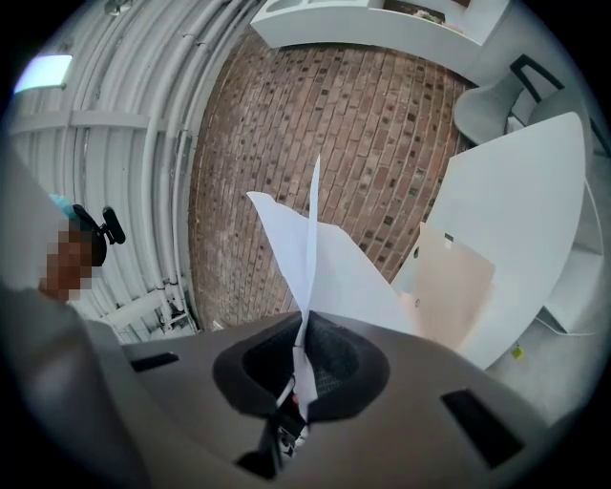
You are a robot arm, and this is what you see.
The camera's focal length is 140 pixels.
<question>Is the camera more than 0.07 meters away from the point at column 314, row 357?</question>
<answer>yes</answer>
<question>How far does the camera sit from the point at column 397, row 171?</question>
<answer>0.575 meters</answer>
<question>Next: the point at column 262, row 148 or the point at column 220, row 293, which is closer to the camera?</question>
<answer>the point at column 262, row 148</answer>
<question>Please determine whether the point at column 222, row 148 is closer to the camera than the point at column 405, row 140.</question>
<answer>no</answer>
